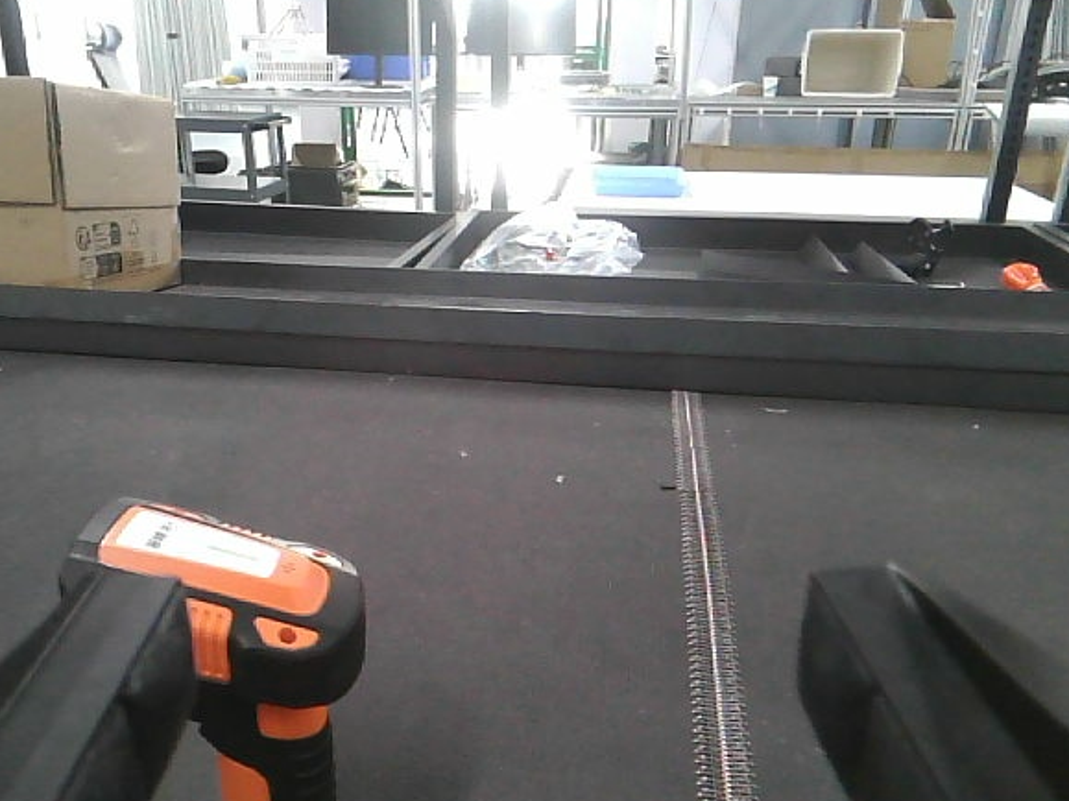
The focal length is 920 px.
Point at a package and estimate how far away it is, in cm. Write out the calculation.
Location: (34, 183)
Opposite edges: (38, 80), (38, 285)
Span in pixels = 285 − 80 = 205 px
Actual span ≈ 22.3 cm
Distance = focal length × actual span ÷ span in pixels = 920 × 22.3 ÷ 205 = 100.1 cm
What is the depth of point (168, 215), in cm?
122.0
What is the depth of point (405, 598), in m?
0.601
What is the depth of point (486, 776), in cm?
46.2
